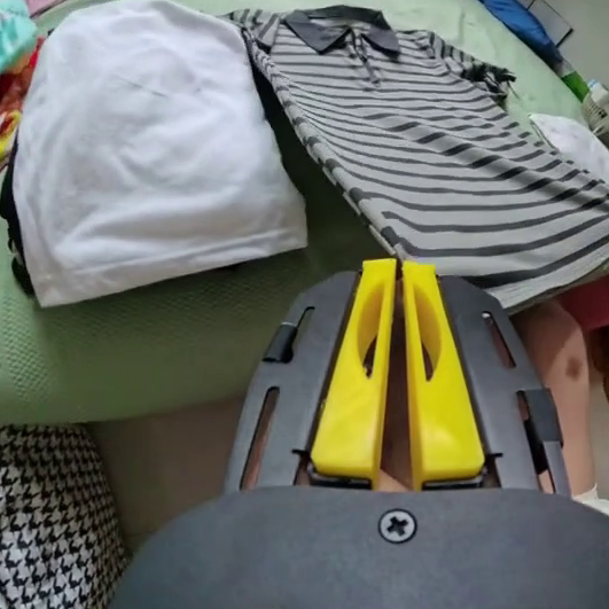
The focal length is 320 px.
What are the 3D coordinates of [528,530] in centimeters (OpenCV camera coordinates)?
(3.5, 4.1, 4.0)

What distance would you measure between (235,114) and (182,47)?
4.87 inches

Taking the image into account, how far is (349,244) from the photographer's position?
16.07 inches

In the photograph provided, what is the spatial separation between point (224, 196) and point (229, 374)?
0.200m

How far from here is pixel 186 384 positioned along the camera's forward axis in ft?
1.237

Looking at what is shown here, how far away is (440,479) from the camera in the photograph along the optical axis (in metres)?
0.061

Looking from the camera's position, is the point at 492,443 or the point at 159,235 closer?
the point at 492,443

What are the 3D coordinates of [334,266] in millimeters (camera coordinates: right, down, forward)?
(36, -47, 402)

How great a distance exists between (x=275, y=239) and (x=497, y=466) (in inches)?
12.19

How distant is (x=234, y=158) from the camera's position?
12.60 inches

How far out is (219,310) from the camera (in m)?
0.363

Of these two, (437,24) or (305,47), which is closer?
(305,47)

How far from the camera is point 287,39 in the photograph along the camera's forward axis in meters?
0.511

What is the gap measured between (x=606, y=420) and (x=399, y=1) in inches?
75.54

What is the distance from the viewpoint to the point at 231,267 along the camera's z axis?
365 mm

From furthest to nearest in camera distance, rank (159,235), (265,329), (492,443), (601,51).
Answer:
(601,51)
(265,329)
(159,235)
(492,443)

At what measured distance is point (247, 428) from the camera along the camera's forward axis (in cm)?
7.7

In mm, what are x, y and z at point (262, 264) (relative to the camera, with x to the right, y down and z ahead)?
(-49, -45, 376)

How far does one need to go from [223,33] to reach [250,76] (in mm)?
86

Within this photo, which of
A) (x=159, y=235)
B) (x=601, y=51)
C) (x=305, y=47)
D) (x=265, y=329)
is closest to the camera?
(x=159, y=235)

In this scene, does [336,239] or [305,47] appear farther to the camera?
[305,47]

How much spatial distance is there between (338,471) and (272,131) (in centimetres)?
38.9

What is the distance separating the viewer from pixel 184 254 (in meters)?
0.297
